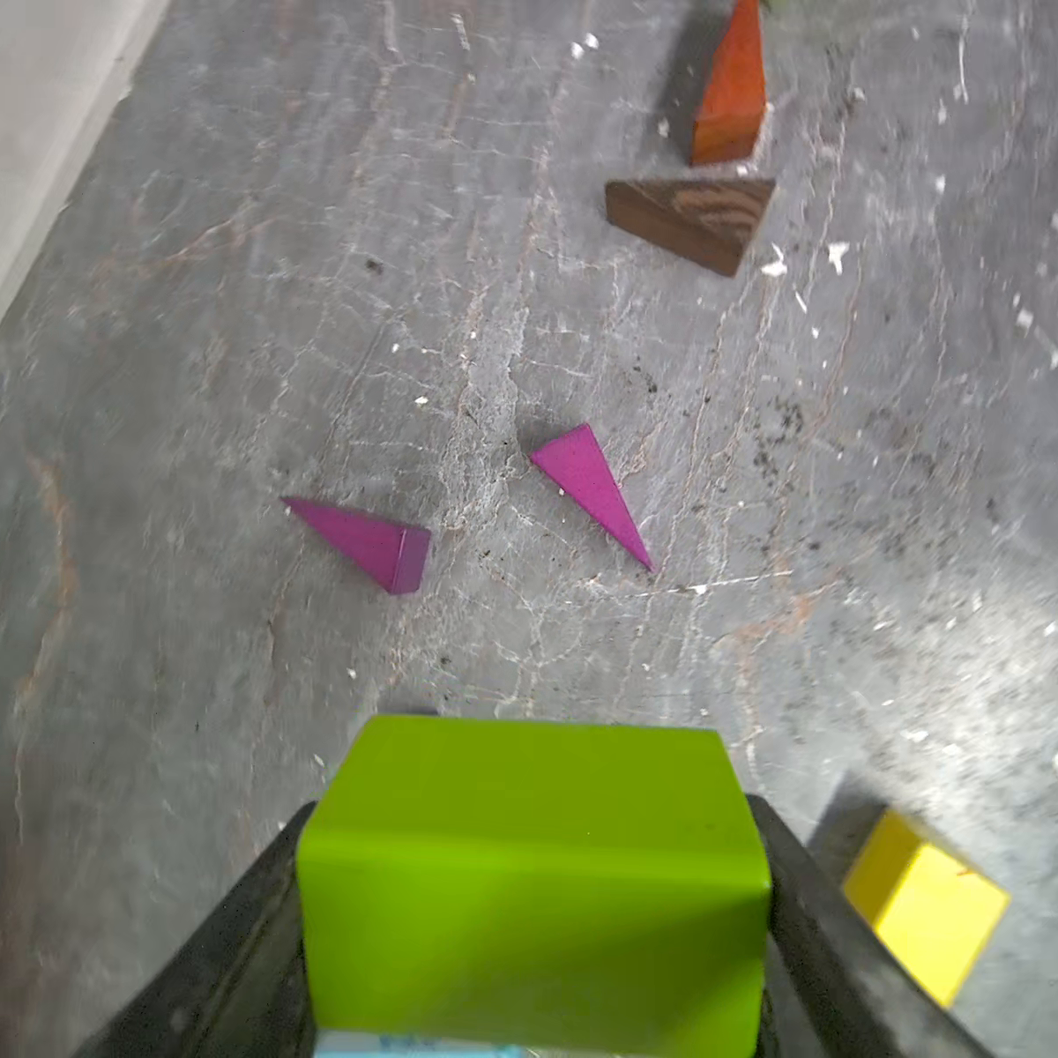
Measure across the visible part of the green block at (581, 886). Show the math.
Physical span ≈ 6.0 cm
Endpoints: (297, 871), (769, 897)
Span in pixels = √((769 − 297)² + (897 − 871)²) = 473 px
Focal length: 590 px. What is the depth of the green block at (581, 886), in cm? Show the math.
Depth = focal length × physical span ÷ span in pixels = 590 × 6.0 ÷ 473 = 7.5 cm
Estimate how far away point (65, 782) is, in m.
0.280
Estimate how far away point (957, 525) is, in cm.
22.5
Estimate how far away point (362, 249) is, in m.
0.272
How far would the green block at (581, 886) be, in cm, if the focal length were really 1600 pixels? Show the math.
Depth = focal length × physical span ÷ span in pixels = 1600 × 6.0 ÷ 473 = 20.3 cm
